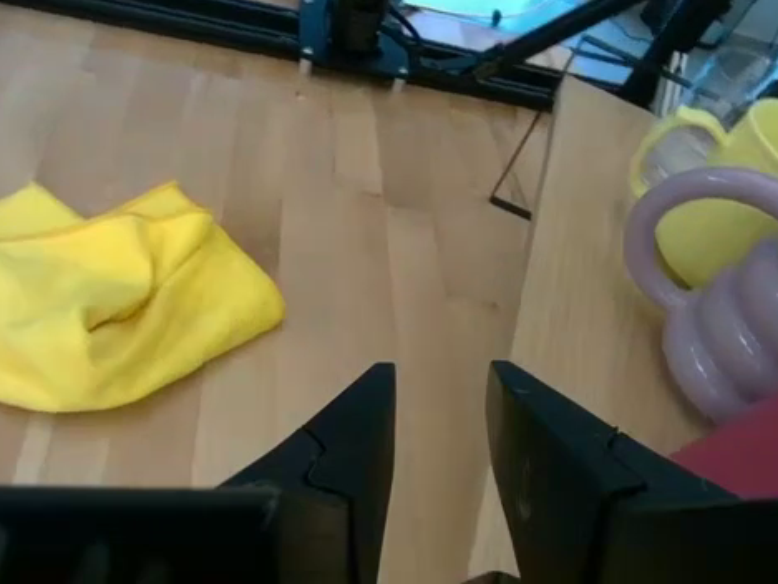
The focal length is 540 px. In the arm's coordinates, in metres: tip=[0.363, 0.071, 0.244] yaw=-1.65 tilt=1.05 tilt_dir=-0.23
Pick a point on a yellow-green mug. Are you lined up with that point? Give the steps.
Yellow-green mug: pixel (725, 228)
Spot straight below the gripper: below the image
Offset right in the image ≈ 0.178 m
Offset up in the image ≈ 0.143 m
Image right, in the arm's axes = (cos(yaw), sin(yaw)) = (cos(-1.65), sin(-1.65)) = (-0.079, -0.997)
Image up, in the arm's axes = (-sin(yaw), cos(yaw)) = (0.997, -0.079)
Move = offset right × image right + offset up × image up = 0.178 × (-0.079, -0.997) + 0.143 × (0.997, -0.079) = (0.129, -0.189) m
New position = tip + move = (0.363, 0.071) + (0.129, -0.189) = (0.492, -0.118) m
Distance to move = √(0.129² + (-0.189)²) = 0.229 m
Lined up (within 0.02 m)? 0.229 ≥ 0.02, so no
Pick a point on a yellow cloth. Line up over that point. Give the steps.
Yellow cloth: pixel (50, 309)
Spot straight below the gripper: below the image
Offset right in the image ≈ -0.166 m
Offset up in the image ≈ 0.133 m
Image right, in the arm's axes = (cos(yaw), sin(yaw)) = (cos(-1.65), sin(-1.65)) = (-0.079, -0.997)
Image up, in the arm's axes = (-sin(yaw), cos(yaw)) = (0.997, -0.079)
Move = offset right × image right + offset up × image up = -0.166 × (-0.079, -0.997) + 0.133 × (0.997, -0.079) = (0.146, 0.155) m
New position = tip + move = (0.363, 0.071) + (0.146, 0.155) = (0.509, 0.226) m
Distance to move = √(0.146² + 0.155²) = 0.213 m
Lined up before moving (within 0.02 m)? 0.213 ≥ 0.02, so no
